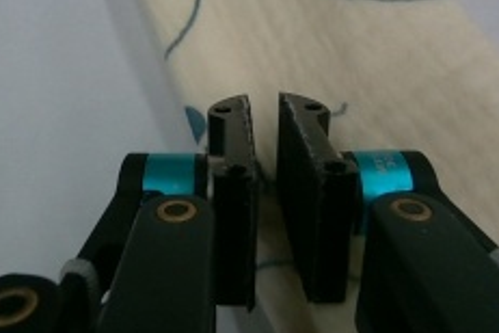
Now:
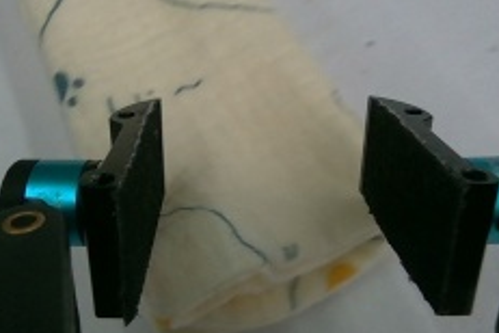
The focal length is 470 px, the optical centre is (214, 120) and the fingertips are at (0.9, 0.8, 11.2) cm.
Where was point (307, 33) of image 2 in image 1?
[491, 27]
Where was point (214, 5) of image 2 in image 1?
out of view
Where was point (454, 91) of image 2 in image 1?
out of view
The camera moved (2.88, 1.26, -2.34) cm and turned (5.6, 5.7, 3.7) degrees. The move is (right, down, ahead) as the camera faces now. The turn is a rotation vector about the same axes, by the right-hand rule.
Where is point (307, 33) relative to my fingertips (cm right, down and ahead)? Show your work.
Match in image 1: (491, 27)
Lens distortion: small
Without the rotation = (491, 27) rotated by (-5.6, -5.7, -3.7) degrees = (423, 62)
Shift in x = 423 - 307 = 116 px
Pixels from centre = 423 - 214 = 209 px
Depth = (focal length * move right - pixels from centre * move ahead) / shift = (470 * 2.88 - 209 * (-2.34)) / 116 = (1353.6 - (-489.06)) / 116 = 1842.66 / 116 = 15.9 cm
Right of the camera = (x - centre x) * depth / focal length = (307 - 214) * 15.9 / 470 = 3.1 cm
Down from the camera = (y - centre y) * depth / focal length = (33 - 120) * 15.9 / 470 = -2.9 cm
Offset = (right, down, depth) - fingertips = (3.1, -2.9, 15.9) - (0.9, 0.8, 11.2) = (2.2, -3.7, 4.7) cm
If I closed now, would that point be between the fingertips? no
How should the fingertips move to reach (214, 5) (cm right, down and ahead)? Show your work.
Match in image 1: out of view, so can't triangulate
Depth by eye ≈ 13.8 cm
Right of the camera = (x - centre x) * depth / focal length = (214 - 214) * 13.8 / 470 = 0.0 cm
Down from the camera = (y - centre y) * depth / focal length = (5 - 120) * 13.8 / 470 = -3.4 cm
Offset = (right, down, depth) - fingertips = (0.0, -3.4, 13.8) - (0.9, 0.8, 11.2) = (-0.9, -4.2, 2.6) cm
If I closed now, would that point be between the fingertips? no
